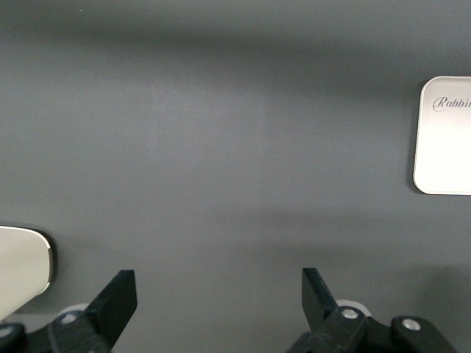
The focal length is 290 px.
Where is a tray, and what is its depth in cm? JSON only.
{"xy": [444, 139], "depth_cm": 54.5}
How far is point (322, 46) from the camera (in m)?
0.53
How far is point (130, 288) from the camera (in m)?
0.14
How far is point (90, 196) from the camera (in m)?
0.56
